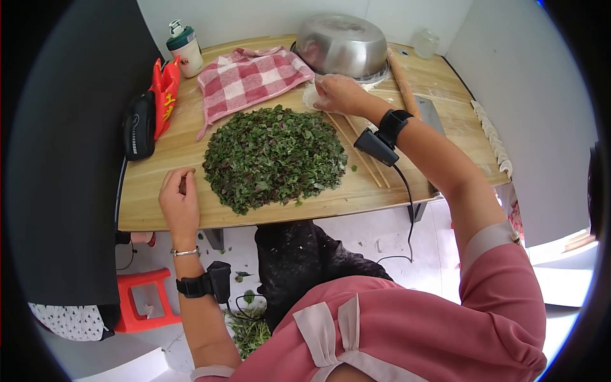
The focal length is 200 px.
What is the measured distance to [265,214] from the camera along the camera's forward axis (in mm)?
322

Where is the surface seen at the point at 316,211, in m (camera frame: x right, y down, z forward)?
(0.021, 0.034, 0.327)

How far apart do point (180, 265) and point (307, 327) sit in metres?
0.220

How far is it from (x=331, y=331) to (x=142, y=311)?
134.9cm

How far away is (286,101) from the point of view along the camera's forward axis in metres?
0.398

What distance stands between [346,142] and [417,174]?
0.159 m

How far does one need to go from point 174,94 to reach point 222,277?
0.380m

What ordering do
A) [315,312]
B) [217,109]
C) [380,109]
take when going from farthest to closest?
[217,109] → [380,109] → [315,312]

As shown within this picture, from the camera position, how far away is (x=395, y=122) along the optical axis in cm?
26.9

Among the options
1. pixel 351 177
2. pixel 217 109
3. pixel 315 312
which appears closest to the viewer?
pixel 315 312

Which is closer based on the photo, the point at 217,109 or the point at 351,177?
the point at 351,177

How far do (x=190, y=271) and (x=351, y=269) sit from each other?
1.201ft

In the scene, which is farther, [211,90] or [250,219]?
[211,90]

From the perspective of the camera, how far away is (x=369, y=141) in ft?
0.985

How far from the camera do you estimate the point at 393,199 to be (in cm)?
34.0

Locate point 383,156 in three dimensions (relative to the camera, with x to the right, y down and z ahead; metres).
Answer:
(0.130, -0.056, 0.302)

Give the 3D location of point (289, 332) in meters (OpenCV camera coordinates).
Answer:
(-0.021, 0.206, 0.231)

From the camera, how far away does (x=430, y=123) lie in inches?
15.40

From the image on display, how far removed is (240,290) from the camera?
2.965ft

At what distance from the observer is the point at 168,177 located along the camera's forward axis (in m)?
0.270

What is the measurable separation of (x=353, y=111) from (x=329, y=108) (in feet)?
0.184

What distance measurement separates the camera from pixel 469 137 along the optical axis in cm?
39.3

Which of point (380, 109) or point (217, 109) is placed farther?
point (217, 109)
